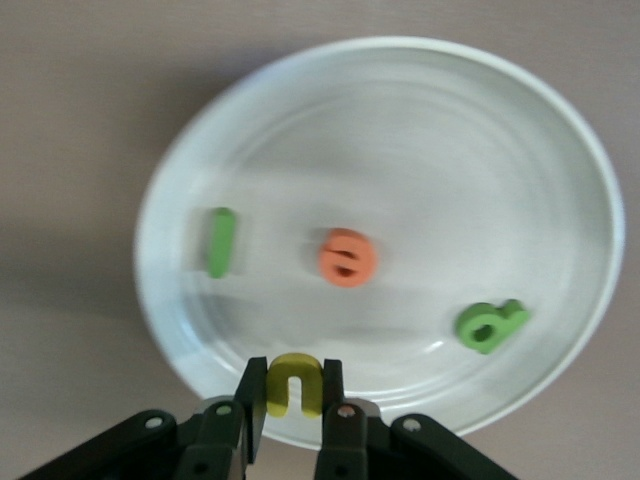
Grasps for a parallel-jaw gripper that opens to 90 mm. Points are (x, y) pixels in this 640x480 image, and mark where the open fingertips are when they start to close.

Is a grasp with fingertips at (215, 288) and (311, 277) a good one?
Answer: No

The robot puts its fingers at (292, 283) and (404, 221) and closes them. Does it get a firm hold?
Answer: No

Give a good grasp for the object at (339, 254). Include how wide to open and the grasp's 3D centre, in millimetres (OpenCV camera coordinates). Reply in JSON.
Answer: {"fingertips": [[295, 260], [397, 252]], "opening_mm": 47, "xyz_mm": [11, 7, 180]}

